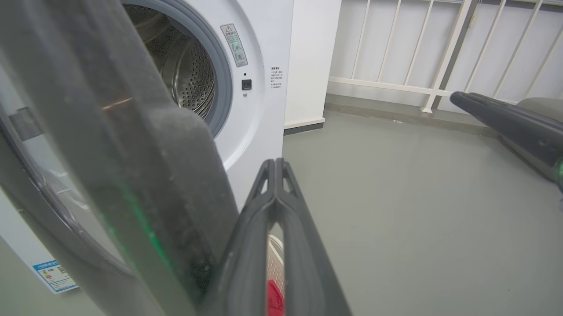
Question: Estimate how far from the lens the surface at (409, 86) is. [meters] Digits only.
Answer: 1.62

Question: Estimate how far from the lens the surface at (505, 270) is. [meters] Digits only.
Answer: 0.62

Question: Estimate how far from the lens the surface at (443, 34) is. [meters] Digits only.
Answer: 1.38

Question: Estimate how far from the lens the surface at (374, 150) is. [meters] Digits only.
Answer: 1.21

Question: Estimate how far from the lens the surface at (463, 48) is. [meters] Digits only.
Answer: 1.36

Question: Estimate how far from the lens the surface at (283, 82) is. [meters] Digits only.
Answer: 0.50

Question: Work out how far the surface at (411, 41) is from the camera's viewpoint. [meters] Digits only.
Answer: 1.47

